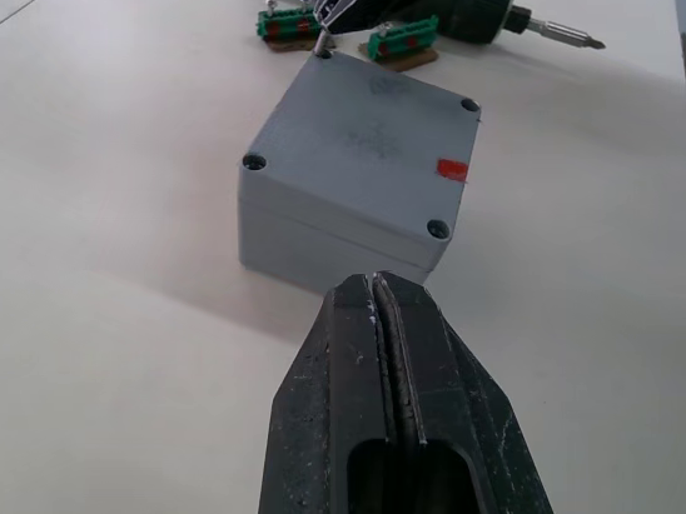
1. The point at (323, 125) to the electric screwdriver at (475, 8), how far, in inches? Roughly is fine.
7
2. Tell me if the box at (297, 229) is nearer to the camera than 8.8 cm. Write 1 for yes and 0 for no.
0
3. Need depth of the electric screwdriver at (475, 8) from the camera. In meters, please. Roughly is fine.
0.30
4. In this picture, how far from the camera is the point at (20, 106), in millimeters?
232
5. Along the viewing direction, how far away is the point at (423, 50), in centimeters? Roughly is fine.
30
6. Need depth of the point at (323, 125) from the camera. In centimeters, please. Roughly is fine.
18
